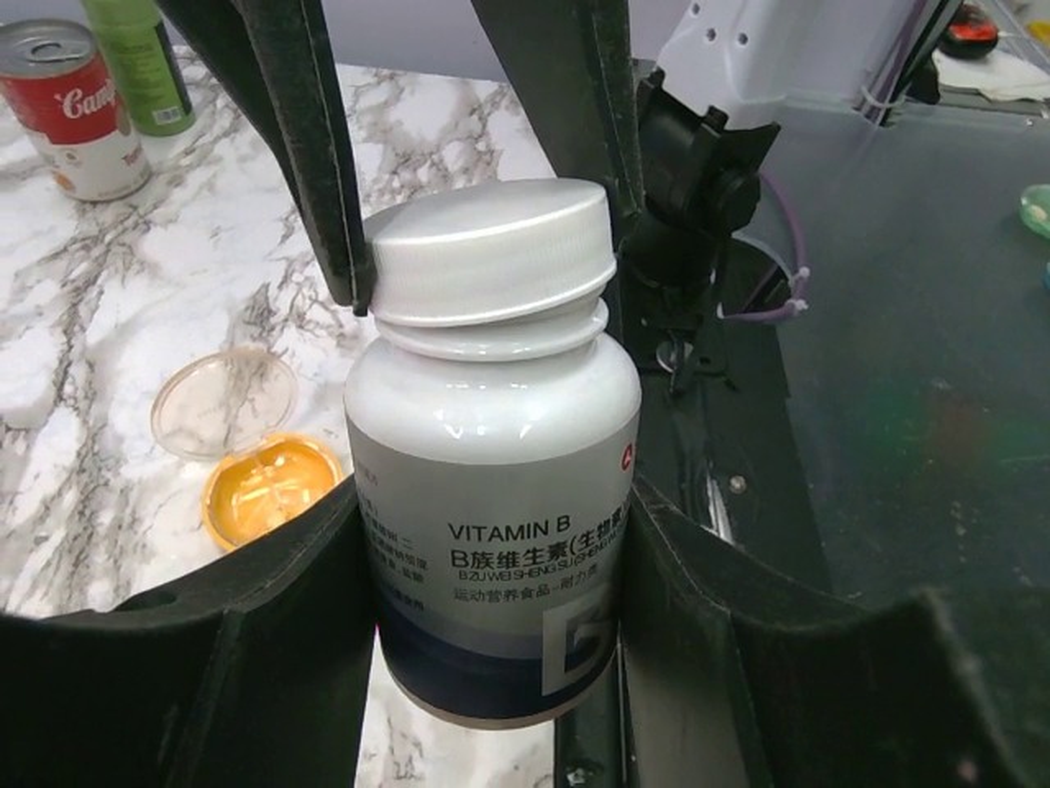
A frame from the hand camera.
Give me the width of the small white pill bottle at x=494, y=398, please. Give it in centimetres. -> 4.5cm
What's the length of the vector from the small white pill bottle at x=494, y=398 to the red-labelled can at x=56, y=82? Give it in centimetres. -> Approximately 48.2cm.
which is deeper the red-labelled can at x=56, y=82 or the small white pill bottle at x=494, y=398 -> Farther: the red-labelled can
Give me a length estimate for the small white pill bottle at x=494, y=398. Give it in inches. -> 3.7in.
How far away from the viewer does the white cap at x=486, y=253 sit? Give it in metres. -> 0.083m, roughly.
